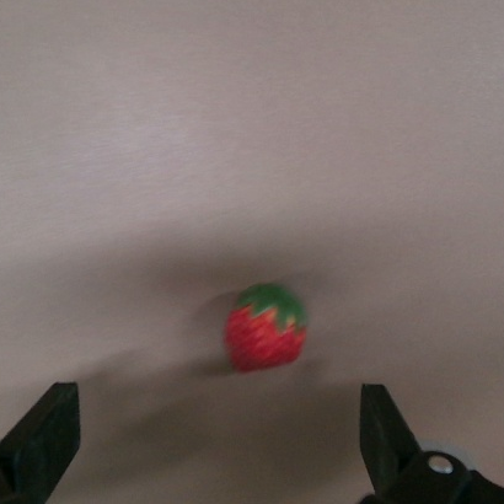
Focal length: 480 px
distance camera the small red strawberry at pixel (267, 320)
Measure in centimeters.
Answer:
That's 16.3 cm.
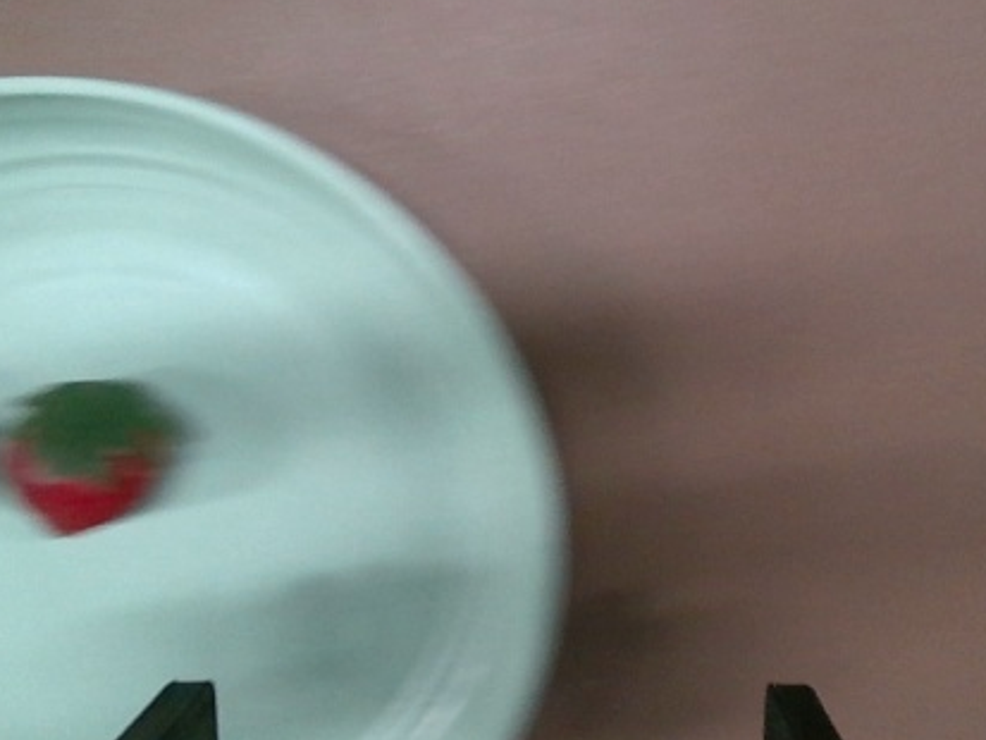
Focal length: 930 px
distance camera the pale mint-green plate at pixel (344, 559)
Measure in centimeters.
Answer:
That's 21.7 cm.
